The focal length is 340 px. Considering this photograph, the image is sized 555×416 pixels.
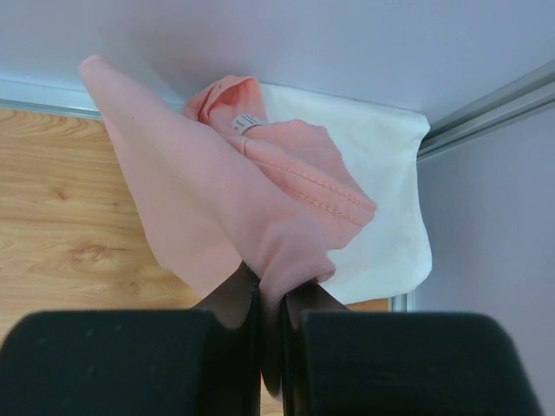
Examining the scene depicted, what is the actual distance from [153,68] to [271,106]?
12.4 cm

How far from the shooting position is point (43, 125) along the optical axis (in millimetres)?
362

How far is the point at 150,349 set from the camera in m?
0.03

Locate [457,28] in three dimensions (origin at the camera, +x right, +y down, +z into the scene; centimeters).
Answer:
(14.4, -14.0, 26.0)

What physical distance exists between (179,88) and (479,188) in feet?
1.19

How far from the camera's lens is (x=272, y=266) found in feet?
0.33

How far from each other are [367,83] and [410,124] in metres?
0.09

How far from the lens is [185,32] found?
0.28m

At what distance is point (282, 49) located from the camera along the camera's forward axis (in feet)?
0.97

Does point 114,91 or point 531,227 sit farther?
point 531,227

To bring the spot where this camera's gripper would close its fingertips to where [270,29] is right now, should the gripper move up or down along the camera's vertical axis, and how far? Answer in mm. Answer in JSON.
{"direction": "up", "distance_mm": 163}

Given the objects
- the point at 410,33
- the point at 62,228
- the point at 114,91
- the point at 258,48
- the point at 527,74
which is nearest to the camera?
the point at 114,91

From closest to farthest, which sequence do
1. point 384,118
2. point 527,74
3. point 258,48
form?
point 258,48
point 527,74
point 384,118

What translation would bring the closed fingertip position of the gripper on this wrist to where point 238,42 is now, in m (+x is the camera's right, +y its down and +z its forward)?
(-0.029, -0.161, 0.137)

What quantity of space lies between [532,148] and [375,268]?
0.20m

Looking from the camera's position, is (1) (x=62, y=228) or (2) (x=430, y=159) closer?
(1) (x=62, y=228)

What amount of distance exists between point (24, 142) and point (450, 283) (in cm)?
52.4

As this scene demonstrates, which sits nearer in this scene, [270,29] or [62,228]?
[270,29]

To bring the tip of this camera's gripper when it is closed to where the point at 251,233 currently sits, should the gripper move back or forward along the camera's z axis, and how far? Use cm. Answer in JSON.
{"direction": "back", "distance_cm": 3.7}

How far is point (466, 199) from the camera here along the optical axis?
1.343ft

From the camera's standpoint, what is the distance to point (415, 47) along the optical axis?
0.28m

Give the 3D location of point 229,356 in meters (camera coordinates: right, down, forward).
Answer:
(-0.006, 0.019, 0.043)

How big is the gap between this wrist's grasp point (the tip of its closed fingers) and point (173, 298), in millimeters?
265

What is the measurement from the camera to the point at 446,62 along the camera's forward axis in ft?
1.01

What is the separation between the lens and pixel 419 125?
0.41 meters

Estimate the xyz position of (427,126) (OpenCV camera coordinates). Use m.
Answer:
(0.188, -0.098, 0.407)

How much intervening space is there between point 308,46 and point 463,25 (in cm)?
12.1
